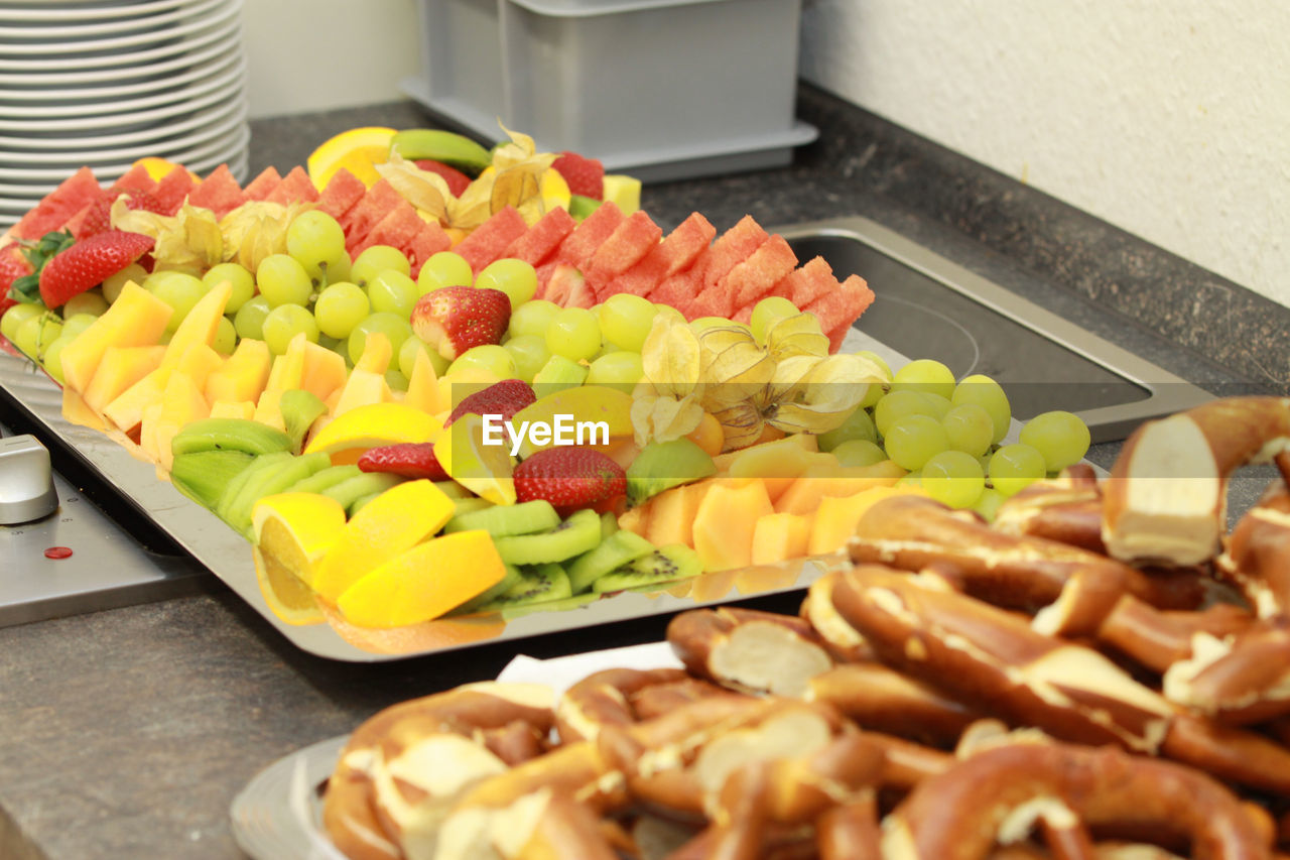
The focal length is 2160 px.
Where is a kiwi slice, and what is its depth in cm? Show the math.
Location: (510, 520)
Edge pixels: (443, 525), (598, 522)
Apparent size = sqrt((598 - 443)^2 + (525 - 522)^2) = 155 px
Real size: about 5.9 cm
Depth = focal length * real size / apparent size = 2160 * 5.9 / 155 = 82.2 cm
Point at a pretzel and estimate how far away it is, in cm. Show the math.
Location: (995, 556)
Edge pixels: (858, 524), (1198, 599)
Apparent size = sqrt((1198 - 858)^2 + (599 - 524)^2) = 348 px
Real size: about 10.6 cm
Depth = focal length * real size / apparent size = 2160 * 10.6 / 348 = 65.8 cm
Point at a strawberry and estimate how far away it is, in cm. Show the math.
Location: (570, 478)
Edge pixels: (514, 475), (626, 481)
Apparent size = sqrt((626 - 514)^2 + (481 - 475)^2) = 112 px
Real size: about 4.4 cm
Depth = focal length * real size / apparent size = 2160 * 4.4 / 112 = 84.9 cm
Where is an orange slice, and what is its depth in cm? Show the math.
Location: (423, 581)
Edge pixels: (344, 614), (496, 553)
Apparent size = sqrt((496 - 344)^2 + (614 - 553)^2) = 164 px
Real size: about 6.0 cm
Depth = focal length * real size / apparent size = 2160 * 6.0 / 164 = 79.0 cm
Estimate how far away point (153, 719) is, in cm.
78.5
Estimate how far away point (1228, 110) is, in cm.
114.4
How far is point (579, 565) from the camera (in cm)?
83.0
